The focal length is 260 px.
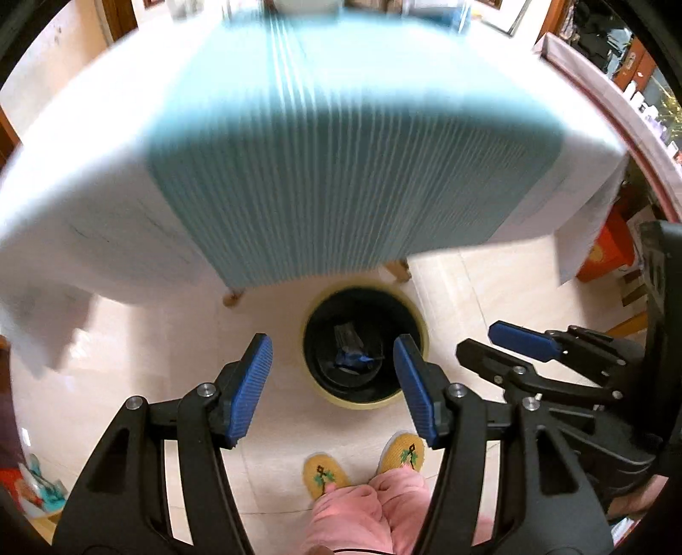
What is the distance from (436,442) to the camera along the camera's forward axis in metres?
0.066

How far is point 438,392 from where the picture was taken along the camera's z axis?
81 millimetres

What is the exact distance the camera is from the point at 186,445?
0.052 m

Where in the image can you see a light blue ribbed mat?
(341,150)

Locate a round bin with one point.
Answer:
(420, 325)

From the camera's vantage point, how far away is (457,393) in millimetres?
76

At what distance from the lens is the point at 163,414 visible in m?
0.066
